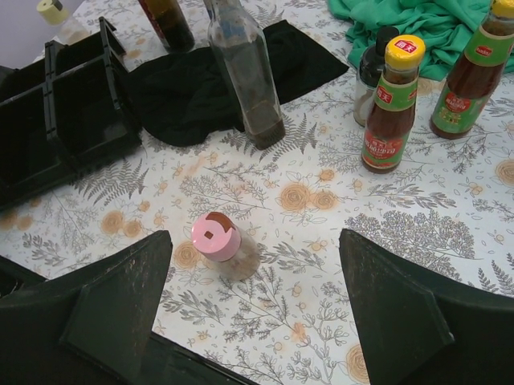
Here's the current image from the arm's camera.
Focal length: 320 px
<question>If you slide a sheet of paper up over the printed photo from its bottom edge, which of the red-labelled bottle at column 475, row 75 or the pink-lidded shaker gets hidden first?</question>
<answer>the pink-lidded shaker</answer>
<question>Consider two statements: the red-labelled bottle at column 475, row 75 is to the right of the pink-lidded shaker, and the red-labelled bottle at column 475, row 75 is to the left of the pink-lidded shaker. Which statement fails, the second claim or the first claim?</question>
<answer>the second claim</answer>
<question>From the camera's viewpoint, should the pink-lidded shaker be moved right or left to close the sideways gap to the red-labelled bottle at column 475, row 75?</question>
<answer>right</answer>
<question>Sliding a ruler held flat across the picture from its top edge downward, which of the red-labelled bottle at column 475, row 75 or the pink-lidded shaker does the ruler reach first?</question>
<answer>the red-labelled bottle</answer>
